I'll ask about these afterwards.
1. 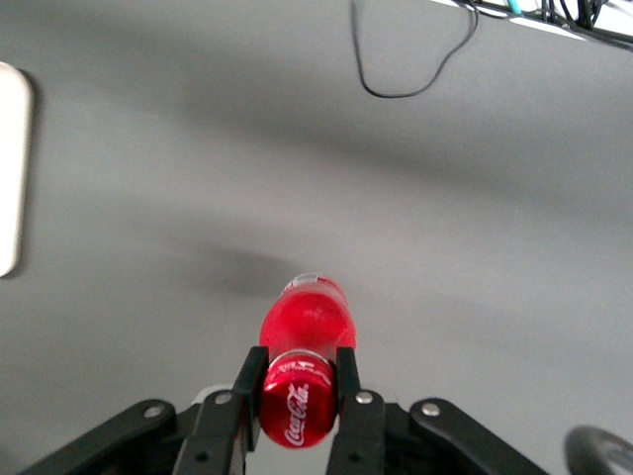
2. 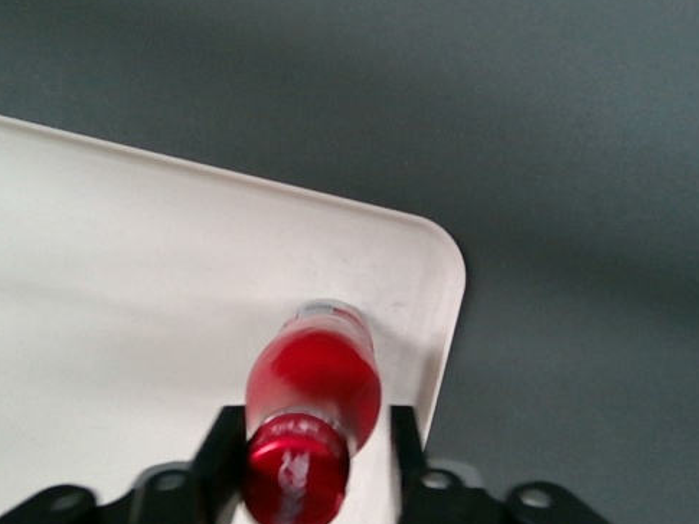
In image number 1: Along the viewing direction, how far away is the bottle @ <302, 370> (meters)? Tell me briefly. Maybe 0.124 metres.
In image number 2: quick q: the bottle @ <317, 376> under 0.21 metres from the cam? yes
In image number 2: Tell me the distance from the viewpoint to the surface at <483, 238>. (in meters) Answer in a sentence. It's roughly 0.323 metres from the lens.
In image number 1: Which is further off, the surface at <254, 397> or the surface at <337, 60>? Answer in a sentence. The surface at <337, 60> is further away.
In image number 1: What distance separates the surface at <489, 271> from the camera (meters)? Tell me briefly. Close to 0.489 metres.
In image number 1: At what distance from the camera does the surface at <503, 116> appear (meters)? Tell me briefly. Depth: 0.463 metres.
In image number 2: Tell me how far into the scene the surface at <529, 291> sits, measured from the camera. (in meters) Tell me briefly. 0.324 metres.
